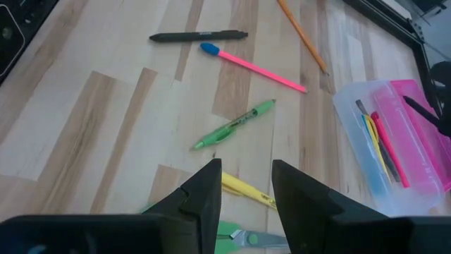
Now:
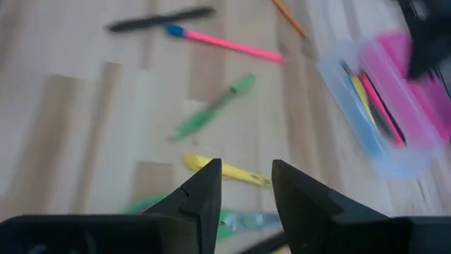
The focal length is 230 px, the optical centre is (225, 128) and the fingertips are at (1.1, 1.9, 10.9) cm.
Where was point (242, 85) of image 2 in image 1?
[263, 107]
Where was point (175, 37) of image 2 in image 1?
[209, 54]
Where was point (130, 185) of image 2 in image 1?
[150, 190]
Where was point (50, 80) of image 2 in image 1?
[93, 77]
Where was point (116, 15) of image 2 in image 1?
[161, 29]
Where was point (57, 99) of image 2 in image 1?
[96, 96]
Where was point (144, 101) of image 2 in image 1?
[174, 109]
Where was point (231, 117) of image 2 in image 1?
[250, 136]
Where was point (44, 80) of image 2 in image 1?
[87, 77]
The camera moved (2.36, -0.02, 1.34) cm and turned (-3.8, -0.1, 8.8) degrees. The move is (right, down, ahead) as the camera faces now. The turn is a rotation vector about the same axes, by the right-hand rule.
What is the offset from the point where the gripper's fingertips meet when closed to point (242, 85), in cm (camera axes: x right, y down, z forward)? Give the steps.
Match in image 1: (263, 107)
Lens distortion: small
With the camera's turn undone = (263, 107) rotated by (3.8, 0.1, -8.8) degrees = (259, 86)
Parallax in x = 259 - 242 = 17 px
Pixels from centre = 259 - 225 = 34 px
Depth = (focal length × move right - pixels from centre × move ahead) / parallax = (230 × 2.36 - 34 × 1.34) / 17 = (542.8 - 45.56) / 17 = 497.24 / 17 = 29.2 cm
Right of the camera ≈ 2.1 cm
Down from the camera ≈ -5.6 cm
From the fingertips = (right, down, depth) - fingertips = (2.1, -5.6, 29.2) - (1.1, 1.9, 10.9) = (1.0, -7.5, 18.3) cm
Would closing now pinch that exact spot? no
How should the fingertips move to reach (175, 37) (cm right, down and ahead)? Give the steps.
Match in image 1: (209, 54)
Lens distortion: small
With the camera's turn undone = (209, 54) rotated by (3.8, 0.1, -8.8) degrees = (196, 40)
Parallax in x = 196 - 175 = 21 px
Pixels from centre = 196 - 225 = -29 px
Depth = (focal length × move right - pixels from centre × move ahead) / parallax = (230 × 2.36 - (-29) × 1.34) / 21 = (542.8 - (-38.86)) / 21 = 581.66 / 21 = 27.7 cm
Right of the camera ≈ -6.1 cm
Down from the camera ≈ -11.1 cm
From the fingertips = (right, down, depth) - fingertips = (-6.1, -11.1, 27.7) - (1.1, 1.9, 10.9) = (-7.2, -13.0, 16.8) cm
Would closing now pinch that exact spot? no
